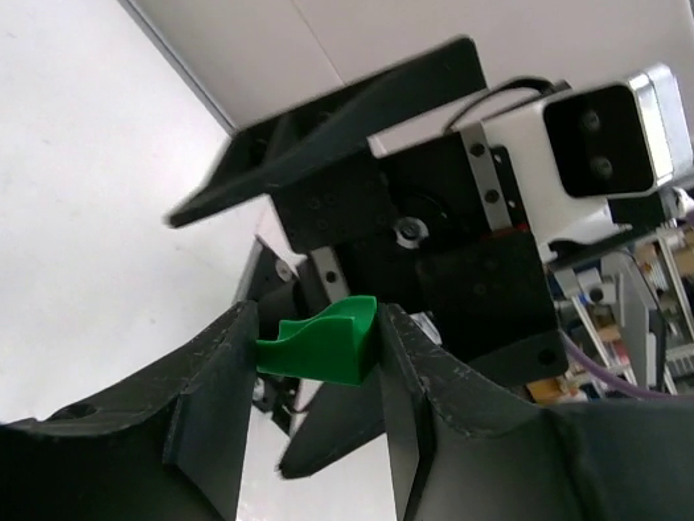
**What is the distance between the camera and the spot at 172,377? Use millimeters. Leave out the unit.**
90

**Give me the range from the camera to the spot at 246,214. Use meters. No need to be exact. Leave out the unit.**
0.63

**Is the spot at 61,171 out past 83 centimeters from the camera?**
No.

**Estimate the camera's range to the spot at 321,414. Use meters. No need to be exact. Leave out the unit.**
0.20

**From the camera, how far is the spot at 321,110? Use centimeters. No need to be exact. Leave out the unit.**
20

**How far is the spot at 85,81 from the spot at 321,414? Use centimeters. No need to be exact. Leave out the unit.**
43

